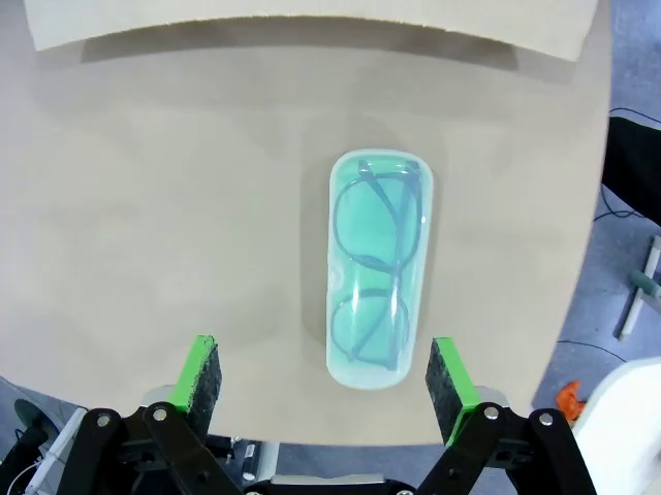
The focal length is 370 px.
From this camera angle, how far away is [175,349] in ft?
0.910

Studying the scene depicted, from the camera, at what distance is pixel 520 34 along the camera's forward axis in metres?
0.160

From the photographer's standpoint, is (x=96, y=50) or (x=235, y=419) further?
(x=235, y=419)

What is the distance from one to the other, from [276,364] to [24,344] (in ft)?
0.914

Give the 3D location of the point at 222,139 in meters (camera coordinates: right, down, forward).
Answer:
(-0.068, -0.072, 0.220)

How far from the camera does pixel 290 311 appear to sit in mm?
263

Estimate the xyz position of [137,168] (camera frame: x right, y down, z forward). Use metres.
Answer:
(-0.132, -0.059, 0.226)

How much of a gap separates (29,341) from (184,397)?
32.6 cm

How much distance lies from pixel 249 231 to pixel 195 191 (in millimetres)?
45

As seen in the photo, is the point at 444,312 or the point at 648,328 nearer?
the point at 444,312

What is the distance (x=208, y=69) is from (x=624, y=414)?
1.879 feet

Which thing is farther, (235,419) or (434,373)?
(235,419)

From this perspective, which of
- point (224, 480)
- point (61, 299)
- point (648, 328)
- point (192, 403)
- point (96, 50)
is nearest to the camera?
point (224, 480)

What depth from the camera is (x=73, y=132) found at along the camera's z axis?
215 millimetres

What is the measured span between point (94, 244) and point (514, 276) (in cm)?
31.7

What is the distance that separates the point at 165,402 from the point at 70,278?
0.236 meters

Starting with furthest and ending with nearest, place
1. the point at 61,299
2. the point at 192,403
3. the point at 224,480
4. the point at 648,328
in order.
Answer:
the point at 648,328, the point at 61,299, the point at 192,403, the point at 224,480

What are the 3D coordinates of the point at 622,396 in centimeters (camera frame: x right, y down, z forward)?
(35.0, 17.1, 32.6)

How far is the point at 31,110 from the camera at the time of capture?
0.206 m

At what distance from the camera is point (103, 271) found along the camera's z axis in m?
0.254

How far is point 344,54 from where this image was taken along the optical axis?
201mm

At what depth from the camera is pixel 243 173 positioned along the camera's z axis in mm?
228

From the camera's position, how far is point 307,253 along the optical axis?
0.812ft
